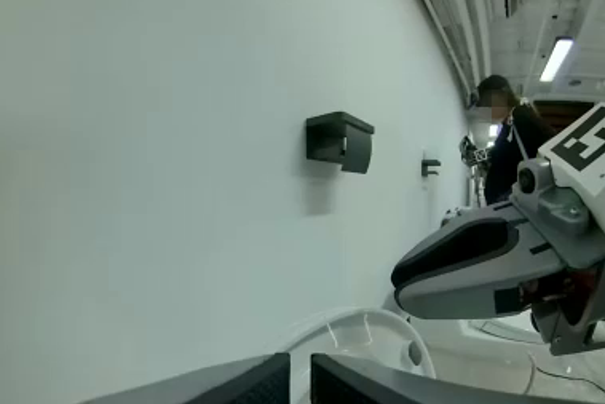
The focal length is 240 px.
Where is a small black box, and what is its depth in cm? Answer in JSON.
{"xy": [337, 139], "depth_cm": 52.3}
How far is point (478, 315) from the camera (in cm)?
11.1
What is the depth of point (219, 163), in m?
0.41
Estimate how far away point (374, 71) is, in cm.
81.1
